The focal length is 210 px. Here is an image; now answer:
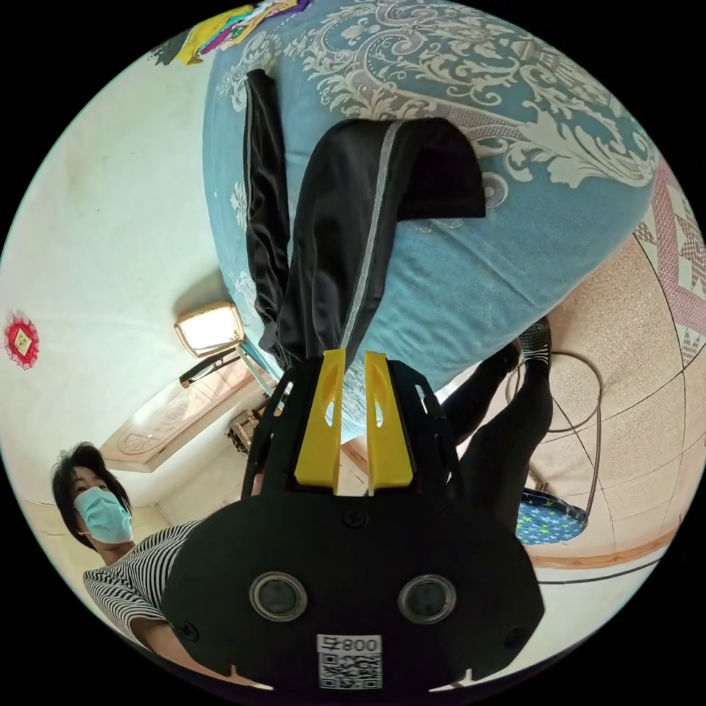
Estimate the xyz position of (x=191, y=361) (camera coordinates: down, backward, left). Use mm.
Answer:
(19, -1289, 1254)

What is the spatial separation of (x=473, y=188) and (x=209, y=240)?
3.742 ft

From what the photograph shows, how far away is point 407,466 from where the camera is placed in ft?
0.206

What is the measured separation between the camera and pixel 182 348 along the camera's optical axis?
1.134 metres

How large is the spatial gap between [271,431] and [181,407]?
2367 mm

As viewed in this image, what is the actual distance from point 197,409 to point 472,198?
273.3cm

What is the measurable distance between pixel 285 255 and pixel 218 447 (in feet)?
12.022

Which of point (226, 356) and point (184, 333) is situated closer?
point (184, 333)

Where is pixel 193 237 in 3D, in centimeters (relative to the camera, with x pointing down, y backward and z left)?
(-57.5, -69.9, 76.8)

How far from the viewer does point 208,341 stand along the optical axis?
119.1 centimetres

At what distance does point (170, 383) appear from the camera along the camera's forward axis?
125.2 cm

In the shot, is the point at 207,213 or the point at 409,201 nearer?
the point at 409,201

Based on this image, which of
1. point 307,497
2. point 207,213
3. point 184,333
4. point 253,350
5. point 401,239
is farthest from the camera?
point 253,350

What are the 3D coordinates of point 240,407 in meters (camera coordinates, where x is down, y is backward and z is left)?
(0.657, -2.490, 1.555)

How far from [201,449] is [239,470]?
0.866 meters

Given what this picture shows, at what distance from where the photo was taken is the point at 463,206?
0.157 meters

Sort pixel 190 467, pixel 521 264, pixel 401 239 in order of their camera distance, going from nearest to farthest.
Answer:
pixel 521 264 → pixel 401 239 → pixel 190 467

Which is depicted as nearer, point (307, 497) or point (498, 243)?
point (307, 497)

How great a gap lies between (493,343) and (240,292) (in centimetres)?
106.5

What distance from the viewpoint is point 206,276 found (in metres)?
0.924

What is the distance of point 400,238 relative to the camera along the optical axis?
244 mm

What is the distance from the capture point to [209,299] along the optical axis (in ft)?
3.482

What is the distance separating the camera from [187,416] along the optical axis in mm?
1825
